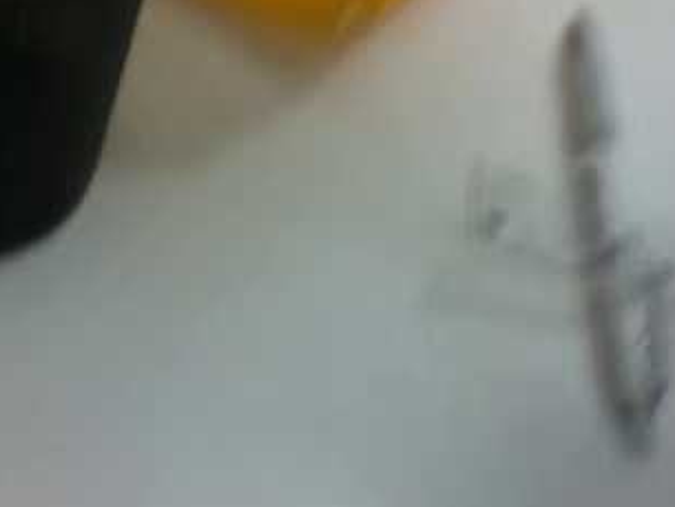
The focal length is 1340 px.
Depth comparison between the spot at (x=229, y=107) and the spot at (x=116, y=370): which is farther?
The spot at (x=229, y=107)
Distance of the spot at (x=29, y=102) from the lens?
28.1 centimetres
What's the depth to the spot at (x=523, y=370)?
36.0 centimetres
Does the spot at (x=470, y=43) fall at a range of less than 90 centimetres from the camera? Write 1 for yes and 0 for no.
1
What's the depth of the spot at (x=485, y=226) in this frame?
37.8 centimetres
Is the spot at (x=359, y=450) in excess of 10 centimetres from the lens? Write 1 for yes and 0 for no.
1
